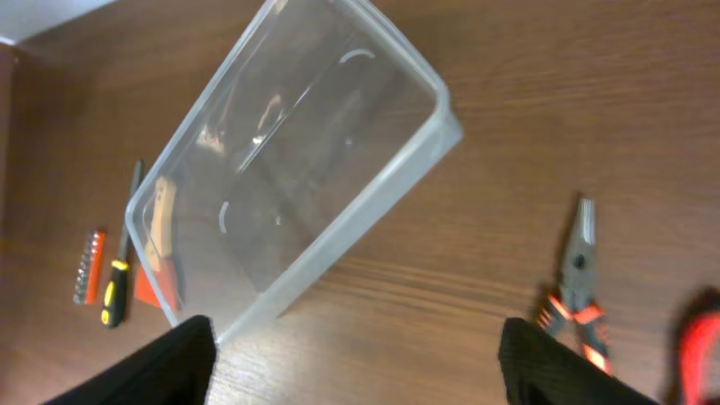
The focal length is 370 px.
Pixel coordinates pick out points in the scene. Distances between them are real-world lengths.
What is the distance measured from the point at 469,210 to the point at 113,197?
553 mm

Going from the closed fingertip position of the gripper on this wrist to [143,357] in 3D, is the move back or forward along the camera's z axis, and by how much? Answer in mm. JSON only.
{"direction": "back", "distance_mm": 26}

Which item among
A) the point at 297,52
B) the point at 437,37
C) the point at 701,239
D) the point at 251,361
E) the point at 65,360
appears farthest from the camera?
the point at 65,360

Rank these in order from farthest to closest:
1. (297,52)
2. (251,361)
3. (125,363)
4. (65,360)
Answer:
(65,360)
(251,361)
(297,52)
(125,363)

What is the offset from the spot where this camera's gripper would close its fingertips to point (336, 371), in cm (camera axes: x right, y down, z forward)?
(-2.0, 13.7, 27.1)

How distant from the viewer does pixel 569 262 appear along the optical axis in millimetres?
264

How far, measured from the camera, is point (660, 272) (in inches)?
9.76

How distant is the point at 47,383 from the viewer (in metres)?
0.646

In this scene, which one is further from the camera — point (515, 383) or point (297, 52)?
point (297, 52)

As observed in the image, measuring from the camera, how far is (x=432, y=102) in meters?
0.333

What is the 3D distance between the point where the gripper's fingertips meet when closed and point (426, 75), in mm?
189

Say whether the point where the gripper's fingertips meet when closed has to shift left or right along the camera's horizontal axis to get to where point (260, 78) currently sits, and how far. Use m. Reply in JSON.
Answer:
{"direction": "left", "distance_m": 0.092}

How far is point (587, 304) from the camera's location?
0.259 metres

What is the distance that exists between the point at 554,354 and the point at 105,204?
685 millimetres

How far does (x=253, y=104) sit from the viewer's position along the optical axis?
1.217ft

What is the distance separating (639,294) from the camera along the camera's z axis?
253 mm

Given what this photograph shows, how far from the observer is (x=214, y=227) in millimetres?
462

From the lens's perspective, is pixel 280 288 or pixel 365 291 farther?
pixel 365 291

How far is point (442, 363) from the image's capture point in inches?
12.44

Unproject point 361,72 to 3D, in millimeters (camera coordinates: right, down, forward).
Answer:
(5, -131, 371)

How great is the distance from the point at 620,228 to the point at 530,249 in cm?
6.2

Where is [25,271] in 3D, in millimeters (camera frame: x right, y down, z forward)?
(-656, 139, 716)

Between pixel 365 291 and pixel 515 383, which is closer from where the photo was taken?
pixel 515 383

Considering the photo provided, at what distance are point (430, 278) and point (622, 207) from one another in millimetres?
155

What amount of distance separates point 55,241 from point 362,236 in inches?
25.00

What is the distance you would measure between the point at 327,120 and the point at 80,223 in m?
0.519

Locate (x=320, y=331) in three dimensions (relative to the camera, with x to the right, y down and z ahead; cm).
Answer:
(-3.8, 13.5, 37.8)
